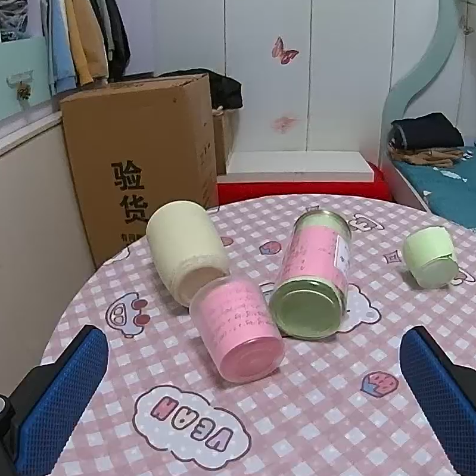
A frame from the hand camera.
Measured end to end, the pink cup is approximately 3.5 in.
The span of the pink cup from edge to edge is 2.2 in.
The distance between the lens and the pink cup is 10.7 in.
